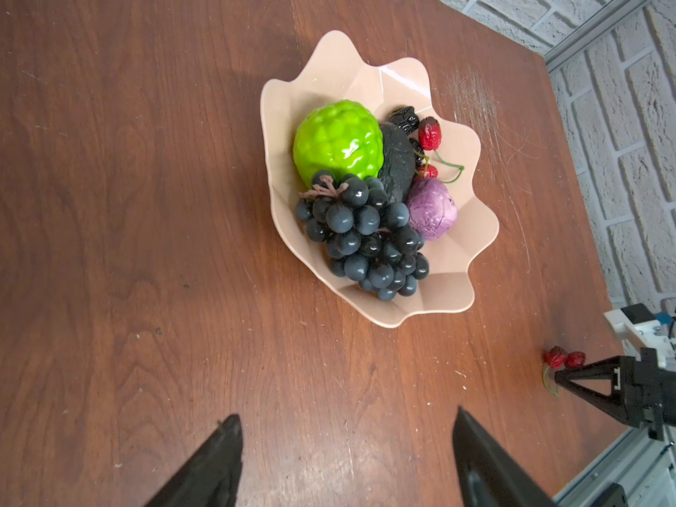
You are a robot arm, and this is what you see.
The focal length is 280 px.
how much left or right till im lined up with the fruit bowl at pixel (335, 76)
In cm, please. Left: 1.0 centimeters.
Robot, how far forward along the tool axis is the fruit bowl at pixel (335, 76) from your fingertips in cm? About 24.3 centimeters.
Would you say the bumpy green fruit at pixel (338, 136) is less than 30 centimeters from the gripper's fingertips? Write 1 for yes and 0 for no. 1
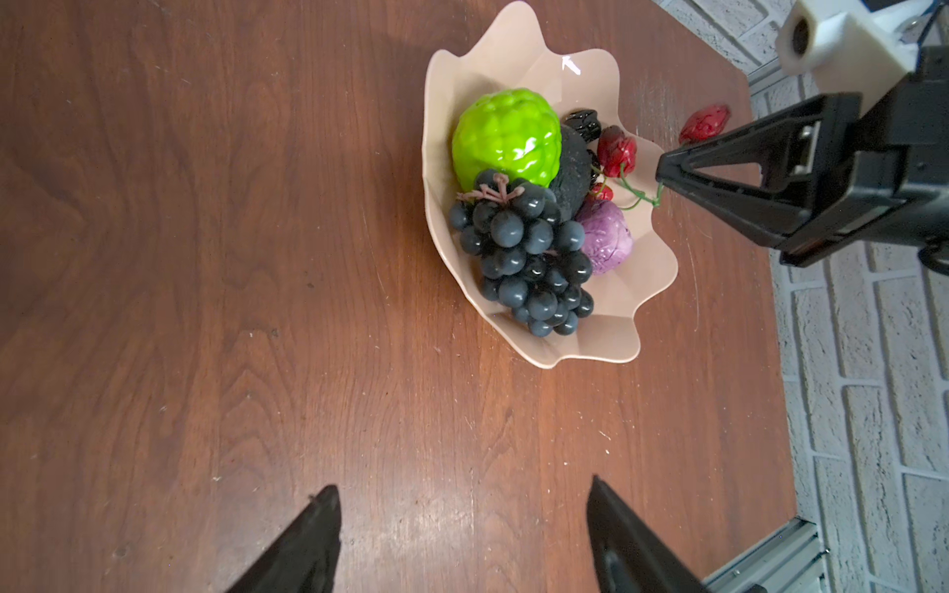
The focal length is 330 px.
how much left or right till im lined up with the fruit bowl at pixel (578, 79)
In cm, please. Right: 10.5 centimeters.
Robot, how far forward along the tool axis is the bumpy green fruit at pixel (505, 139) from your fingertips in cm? About 16.5 centimeters.
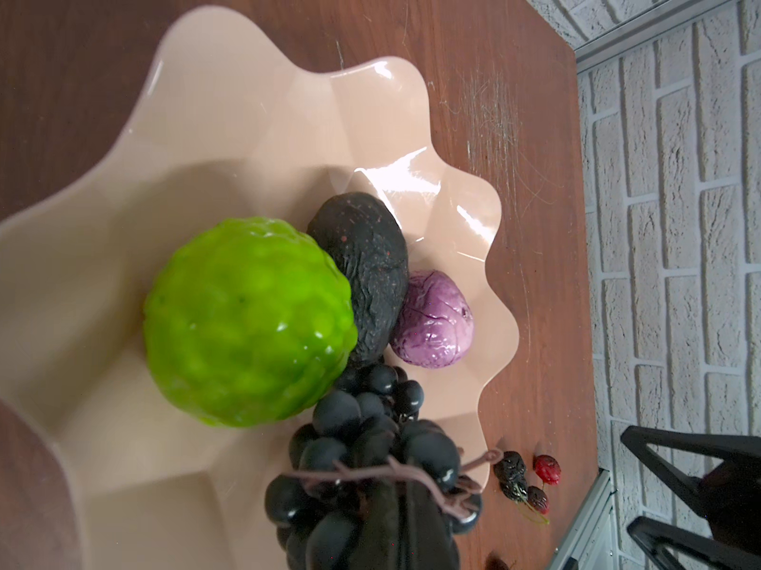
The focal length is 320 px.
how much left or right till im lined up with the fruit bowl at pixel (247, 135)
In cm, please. Left: 6.5 centimeters.
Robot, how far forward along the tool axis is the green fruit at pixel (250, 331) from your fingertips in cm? About 2.0 centimeters.
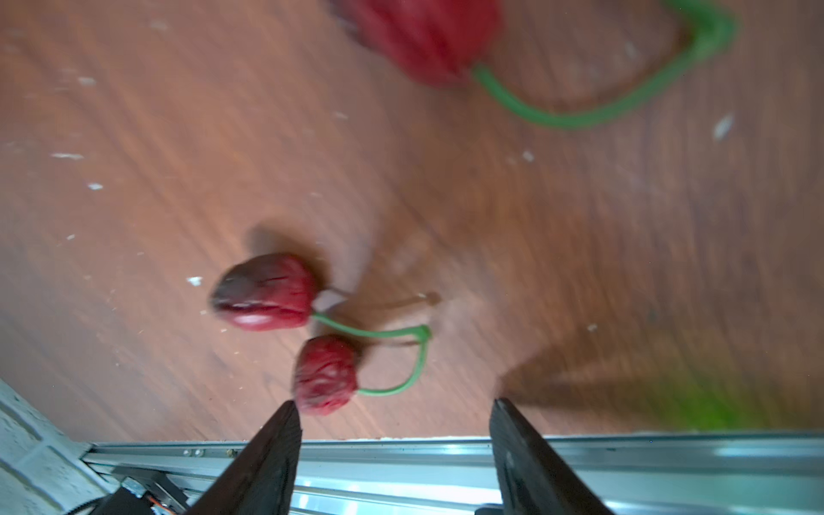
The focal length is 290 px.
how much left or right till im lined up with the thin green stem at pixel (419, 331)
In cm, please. Right: 0.9 centimeters.
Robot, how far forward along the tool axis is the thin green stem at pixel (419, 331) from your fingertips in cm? About 1.5 centimeters.
